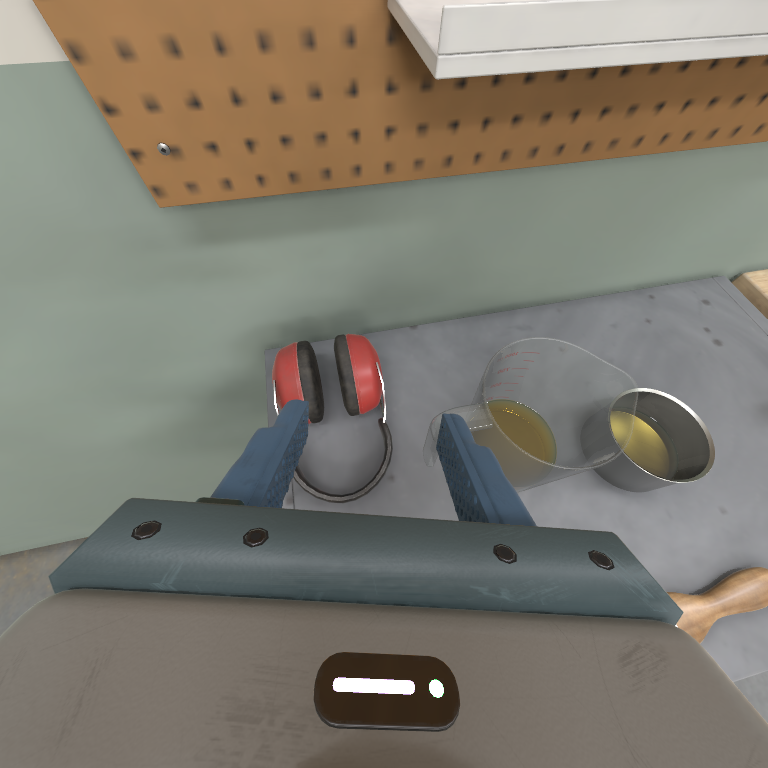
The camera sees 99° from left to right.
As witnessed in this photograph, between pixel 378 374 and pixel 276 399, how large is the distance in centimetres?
11.3

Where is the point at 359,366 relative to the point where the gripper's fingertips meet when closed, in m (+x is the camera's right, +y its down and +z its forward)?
(-0.022, -0.039, 0.194)

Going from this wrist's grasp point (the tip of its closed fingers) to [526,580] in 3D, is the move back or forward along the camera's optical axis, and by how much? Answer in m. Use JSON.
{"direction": "back", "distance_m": 0.100}

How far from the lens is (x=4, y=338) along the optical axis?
1.175 ft

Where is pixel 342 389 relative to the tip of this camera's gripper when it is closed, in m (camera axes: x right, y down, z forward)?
(-0.041, -0.014, 0.197)

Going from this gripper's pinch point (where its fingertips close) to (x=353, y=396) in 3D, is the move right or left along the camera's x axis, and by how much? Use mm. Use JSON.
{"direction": "left", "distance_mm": 28}

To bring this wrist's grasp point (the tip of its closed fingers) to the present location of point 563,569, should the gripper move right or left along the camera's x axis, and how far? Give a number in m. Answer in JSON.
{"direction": "right", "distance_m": 0.041}

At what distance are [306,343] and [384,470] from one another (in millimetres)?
166

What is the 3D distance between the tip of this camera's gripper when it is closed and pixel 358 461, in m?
0.23

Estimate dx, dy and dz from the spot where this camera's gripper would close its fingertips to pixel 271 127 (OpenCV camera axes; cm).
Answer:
(-7.3, -19.8, 6.5)

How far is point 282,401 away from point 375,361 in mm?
110

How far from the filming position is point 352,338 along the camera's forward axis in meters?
0.38

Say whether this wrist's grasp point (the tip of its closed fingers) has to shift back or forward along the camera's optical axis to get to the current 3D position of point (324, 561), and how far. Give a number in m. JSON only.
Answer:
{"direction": "back", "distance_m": 0.101}

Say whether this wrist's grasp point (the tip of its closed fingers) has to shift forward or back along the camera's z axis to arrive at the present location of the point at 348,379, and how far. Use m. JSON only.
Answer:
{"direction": "forward", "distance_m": 0.190}

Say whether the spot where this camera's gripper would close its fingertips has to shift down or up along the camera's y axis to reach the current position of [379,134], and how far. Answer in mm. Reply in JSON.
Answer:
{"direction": "up", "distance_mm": 206}

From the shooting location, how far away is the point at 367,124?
0.24m

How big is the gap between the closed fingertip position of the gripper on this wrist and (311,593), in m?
0.11

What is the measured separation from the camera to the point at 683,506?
0.37 metres

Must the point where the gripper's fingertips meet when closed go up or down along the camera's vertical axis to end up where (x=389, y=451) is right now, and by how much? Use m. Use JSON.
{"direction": "down", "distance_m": 0.052}

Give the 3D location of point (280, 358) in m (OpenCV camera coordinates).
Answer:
(-0.114, -0.028, 0.361)
